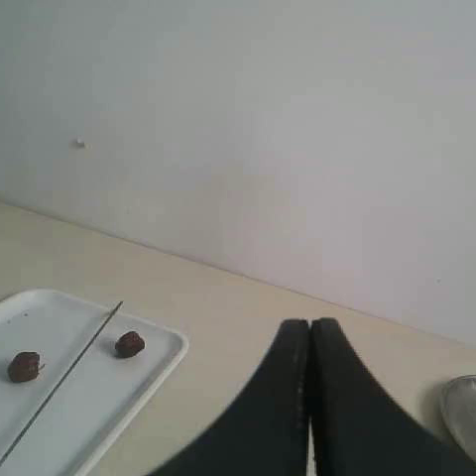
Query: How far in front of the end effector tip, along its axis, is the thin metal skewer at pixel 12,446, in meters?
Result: Estimated 0.176 meters.
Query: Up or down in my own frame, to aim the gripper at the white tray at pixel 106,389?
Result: You'd move down.
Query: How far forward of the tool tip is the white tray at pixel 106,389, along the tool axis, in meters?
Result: 0.254 meters more.
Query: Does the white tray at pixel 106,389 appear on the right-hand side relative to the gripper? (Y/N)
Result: N
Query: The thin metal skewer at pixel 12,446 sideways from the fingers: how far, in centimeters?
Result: 21.0 centimeters to the left, approximately.
